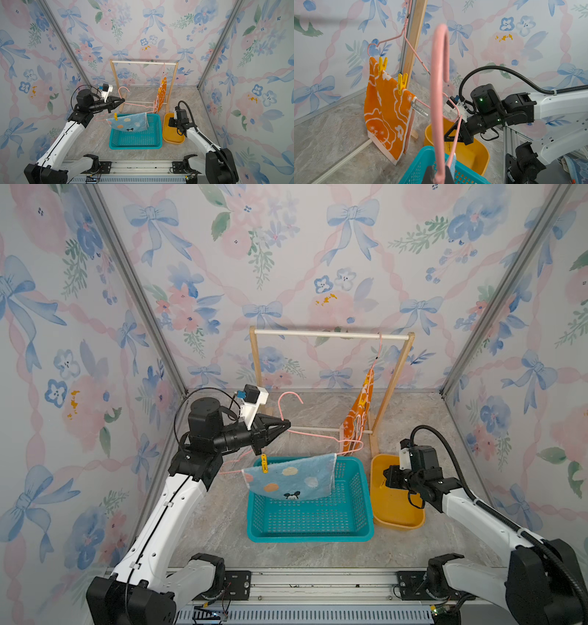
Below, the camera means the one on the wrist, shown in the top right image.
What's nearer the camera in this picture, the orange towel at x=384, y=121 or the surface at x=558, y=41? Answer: The orange towel at x=384, y=121
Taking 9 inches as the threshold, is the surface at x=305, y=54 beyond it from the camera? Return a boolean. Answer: True
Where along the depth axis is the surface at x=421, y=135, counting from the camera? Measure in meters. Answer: 0.576 meters
